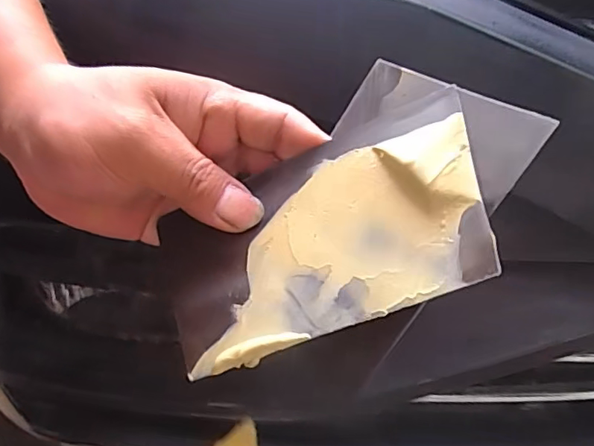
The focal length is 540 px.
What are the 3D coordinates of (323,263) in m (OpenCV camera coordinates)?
(0.011, 0.016, 0.212)

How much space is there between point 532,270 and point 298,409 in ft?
0.618

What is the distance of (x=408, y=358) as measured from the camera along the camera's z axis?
0.375m

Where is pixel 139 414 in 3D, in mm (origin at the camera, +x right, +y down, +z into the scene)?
(-122, 148, 415)

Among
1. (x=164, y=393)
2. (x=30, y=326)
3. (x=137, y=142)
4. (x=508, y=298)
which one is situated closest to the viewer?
(x=137, y=142)

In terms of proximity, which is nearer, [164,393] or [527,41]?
[527,41]

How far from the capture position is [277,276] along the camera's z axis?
0.217 metres

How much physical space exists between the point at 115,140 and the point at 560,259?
28.2 centimetres

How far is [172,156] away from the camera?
206 millimetres

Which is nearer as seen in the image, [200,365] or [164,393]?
[200,365]

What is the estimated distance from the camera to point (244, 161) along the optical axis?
245 millimetres

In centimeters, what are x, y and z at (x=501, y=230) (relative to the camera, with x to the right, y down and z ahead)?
(12.6, 0.4, 33.3)

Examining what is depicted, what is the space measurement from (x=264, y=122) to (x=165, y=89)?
42 millimetres

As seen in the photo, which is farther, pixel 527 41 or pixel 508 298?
pixel 508 298

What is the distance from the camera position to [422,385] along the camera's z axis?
38.1 cm

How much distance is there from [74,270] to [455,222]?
0.300 meters

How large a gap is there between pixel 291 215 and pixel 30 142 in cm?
10.5

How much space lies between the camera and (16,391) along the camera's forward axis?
445 millimetres

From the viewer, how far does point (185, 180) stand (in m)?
0.209

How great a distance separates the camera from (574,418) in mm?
435

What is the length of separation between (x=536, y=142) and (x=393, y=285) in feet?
0.237

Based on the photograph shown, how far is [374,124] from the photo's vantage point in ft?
0.720

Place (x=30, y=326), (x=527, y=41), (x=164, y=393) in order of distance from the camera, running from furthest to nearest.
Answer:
(x=30, y=326)
(x=164, y=393)
(x=527, y=41)
